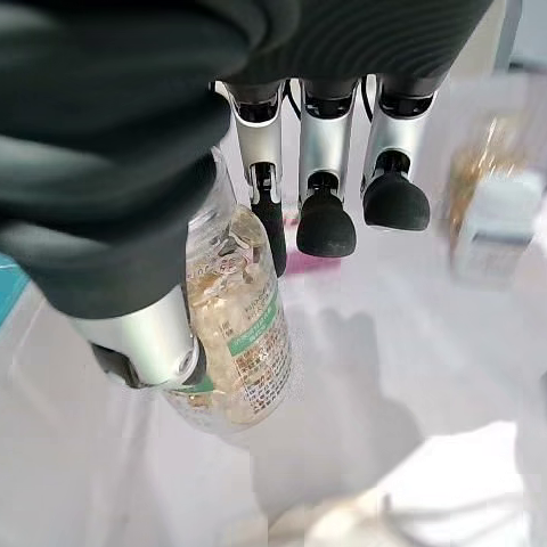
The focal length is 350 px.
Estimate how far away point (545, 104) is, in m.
0.275
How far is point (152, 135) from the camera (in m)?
0.044
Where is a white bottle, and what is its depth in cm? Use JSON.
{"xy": [495, 234], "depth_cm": 23.2}
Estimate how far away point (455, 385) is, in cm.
19.6
